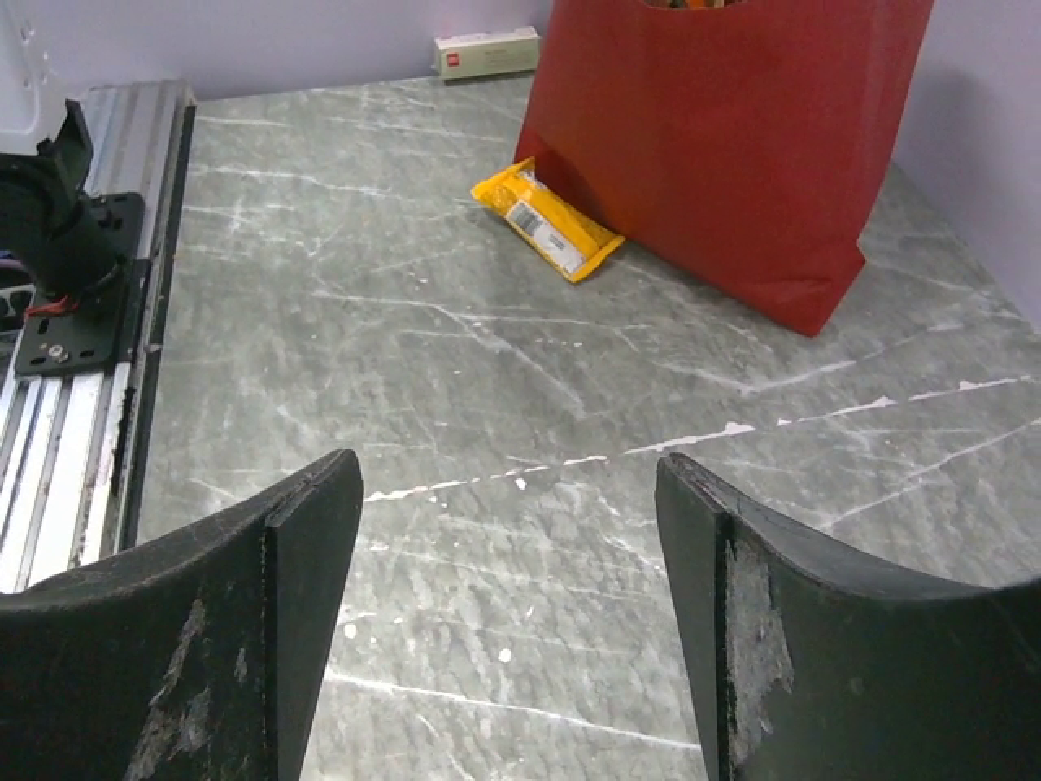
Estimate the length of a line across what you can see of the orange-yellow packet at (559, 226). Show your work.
Actual size ≈ 12.6 cm
Endpoints: (499, 173), (601, 264)
Size in pixels = √((601 − 499)² + (264 − 173)²) = 137 px
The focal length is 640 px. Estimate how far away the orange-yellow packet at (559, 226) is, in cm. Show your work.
Distance = focal length × actual size / size in pixels = 640 × 12.6 / 137 = 58.9 cm
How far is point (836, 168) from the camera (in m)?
0.415
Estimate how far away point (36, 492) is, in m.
0.430
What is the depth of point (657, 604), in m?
0.398
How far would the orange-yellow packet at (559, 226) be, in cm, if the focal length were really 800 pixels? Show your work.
Distance = focal length × actual size / size in pixels = 800 × 12.6 / 137 = 73.6 cm
